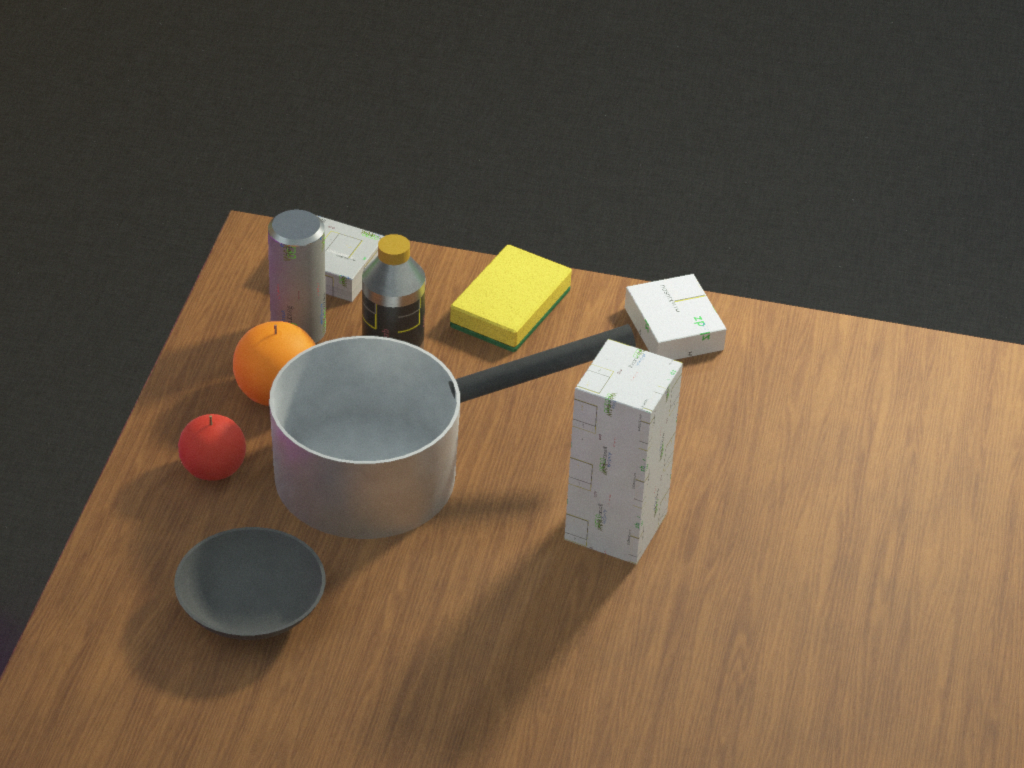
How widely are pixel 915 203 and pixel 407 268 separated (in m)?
1.540

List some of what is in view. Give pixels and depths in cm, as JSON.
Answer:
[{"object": "bowl", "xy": [249, 582], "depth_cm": 238.0}, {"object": "can", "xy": [298, 271], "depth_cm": 255.1}]

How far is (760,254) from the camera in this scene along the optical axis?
3.820m

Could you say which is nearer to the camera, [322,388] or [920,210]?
[322,388]

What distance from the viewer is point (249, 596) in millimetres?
2367

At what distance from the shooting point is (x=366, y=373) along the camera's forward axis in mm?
2516

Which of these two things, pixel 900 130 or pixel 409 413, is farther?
pixel 900 130

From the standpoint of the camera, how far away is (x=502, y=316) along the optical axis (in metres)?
2.623

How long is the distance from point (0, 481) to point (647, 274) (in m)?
0.944

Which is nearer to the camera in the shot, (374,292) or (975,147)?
(374,292)

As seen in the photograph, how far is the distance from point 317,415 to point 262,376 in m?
0.065

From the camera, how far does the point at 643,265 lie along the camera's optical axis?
3792mm

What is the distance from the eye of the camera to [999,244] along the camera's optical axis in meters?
3.856

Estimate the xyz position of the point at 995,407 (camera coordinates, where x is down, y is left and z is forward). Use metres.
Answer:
(0.022, -0.460, 2.593)

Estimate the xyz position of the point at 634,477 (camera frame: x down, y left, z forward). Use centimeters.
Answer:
(8.1, -10.6, 235.2)

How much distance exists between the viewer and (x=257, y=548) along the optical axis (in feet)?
7.842

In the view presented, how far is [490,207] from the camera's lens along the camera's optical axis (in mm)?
3877

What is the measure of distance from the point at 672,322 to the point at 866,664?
0.441 m
